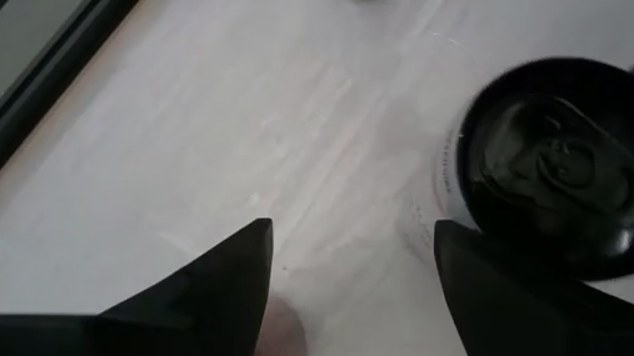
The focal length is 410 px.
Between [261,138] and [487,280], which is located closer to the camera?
[487,280]

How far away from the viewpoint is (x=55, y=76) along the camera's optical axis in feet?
0.934

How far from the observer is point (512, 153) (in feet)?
0.342

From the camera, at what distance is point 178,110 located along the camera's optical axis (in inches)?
11.06

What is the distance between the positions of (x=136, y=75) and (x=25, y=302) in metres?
0.169

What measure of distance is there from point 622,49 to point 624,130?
0.684ft

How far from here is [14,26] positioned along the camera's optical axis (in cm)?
133.1

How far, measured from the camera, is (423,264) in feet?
0.800

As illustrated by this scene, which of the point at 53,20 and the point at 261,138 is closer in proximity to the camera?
the point at 261,138

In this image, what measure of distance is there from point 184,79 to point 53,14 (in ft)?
4.575

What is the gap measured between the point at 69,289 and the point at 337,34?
24.7cm

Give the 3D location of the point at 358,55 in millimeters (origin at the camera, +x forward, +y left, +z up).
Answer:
(275, -28, 84)

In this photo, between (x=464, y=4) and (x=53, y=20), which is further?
(x=53, y=20)

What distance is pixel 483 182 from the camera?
10.6 centimetres

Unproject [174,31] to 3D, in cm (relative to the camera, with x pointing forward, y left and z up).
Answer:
(29.4, 10.5, 10.8)

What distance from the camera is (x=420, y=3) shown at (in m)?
0.278

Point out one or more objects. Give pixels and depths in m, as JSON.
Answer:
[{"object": "black-topped can", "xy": [558, 166], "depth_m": 0.100}]

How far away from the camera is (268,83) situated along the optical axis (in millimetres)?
278
